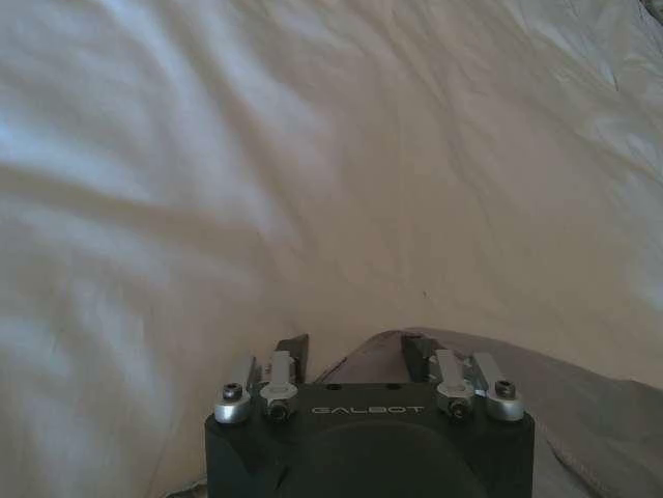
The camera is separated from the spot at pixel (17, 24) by 8.3 in.
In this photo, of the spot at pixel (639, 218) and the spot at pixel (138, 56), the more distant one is the spot at pixel (639, 218).
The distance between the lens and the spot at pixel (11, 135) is 7.4 in.
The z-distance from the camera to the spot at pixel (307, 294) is 9.4 in.
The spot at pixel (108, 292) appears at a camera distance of 7.1 in.
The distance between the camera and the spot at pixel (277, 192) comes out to 10.1 in.
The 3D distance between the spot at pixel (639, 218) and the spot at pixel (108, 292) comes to 24.2 in.
